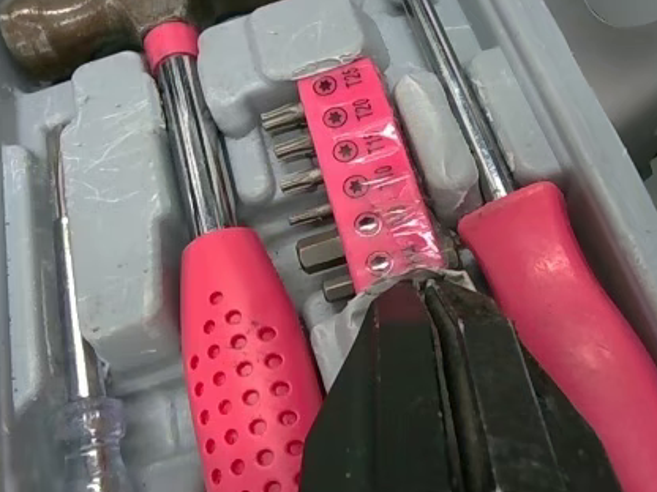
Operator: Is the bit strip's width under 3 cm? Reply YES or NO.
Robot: YES.
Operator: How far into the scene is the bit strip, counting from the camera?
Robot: 11.4 cm.
